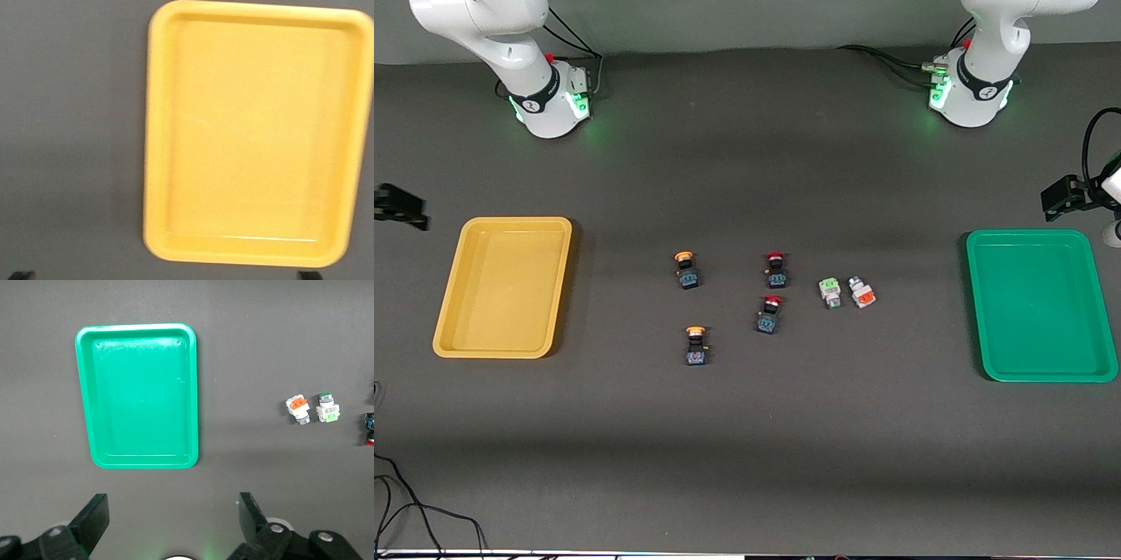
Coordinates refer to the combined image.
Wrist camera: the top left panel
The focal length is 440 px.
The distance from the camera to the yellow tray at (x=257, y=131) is 56.9 cm.
